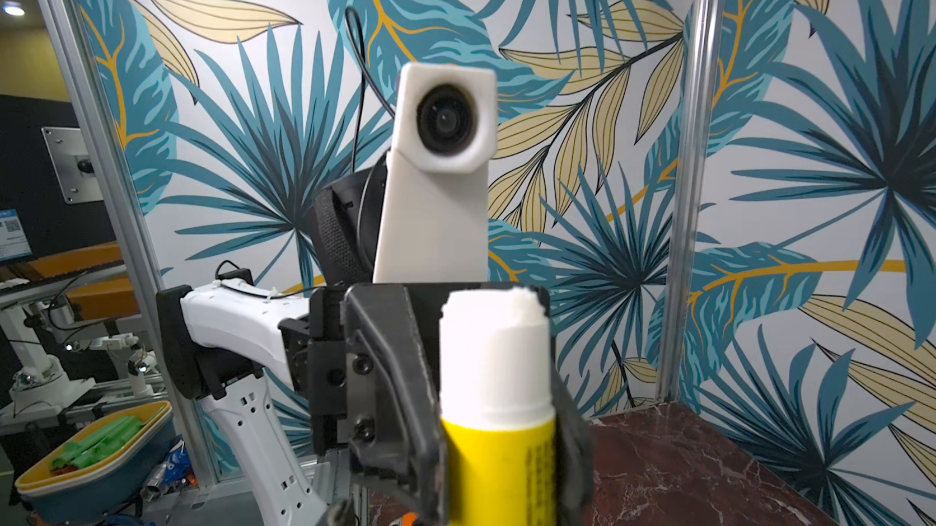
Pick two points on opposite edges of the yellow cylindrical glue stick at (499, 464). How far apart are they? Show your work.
Physical size ≈ 2.1 cm
Endpoints: (448, 464), (554, 464)
Size in pixels = 554 - 448 = 106 px
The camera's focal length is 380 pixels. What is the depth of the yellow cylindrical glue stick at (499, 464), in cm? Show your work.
Distance = focal length * physical size / size in pixels = 380 * 2.1 / 106 = 7.5 cm
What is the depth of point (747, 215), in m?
0.666
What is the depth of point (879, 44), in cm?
47.0
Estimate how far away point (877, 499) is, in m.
0.539
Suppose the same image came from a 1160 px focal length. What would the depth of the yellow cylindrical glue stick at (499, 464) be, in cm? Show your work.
Distance = focal length * physical size / size in pixels = 1160 * 2.1 / 106 = 23.0 cm
